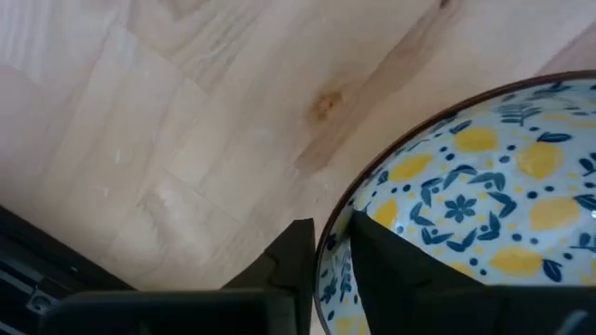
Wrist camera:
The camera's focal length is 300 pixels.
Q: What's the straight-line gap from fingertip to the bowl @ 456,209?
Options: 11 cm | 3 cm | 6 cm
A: 6 cm
